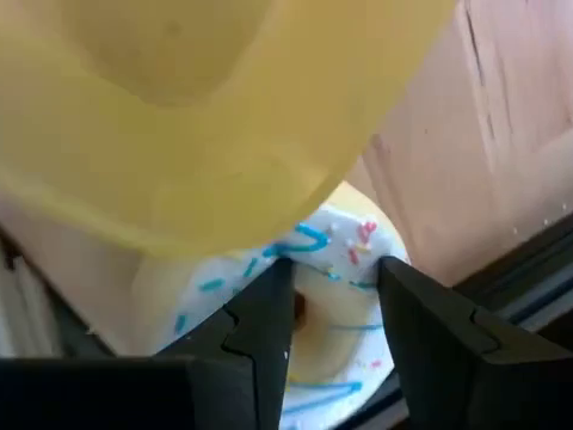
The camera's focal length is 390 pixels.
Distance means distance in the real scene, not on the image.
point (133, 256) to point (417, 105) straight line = 9.4 cm
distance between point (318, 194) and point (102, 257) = 6.4 cm
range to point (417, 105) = 11.8 cm
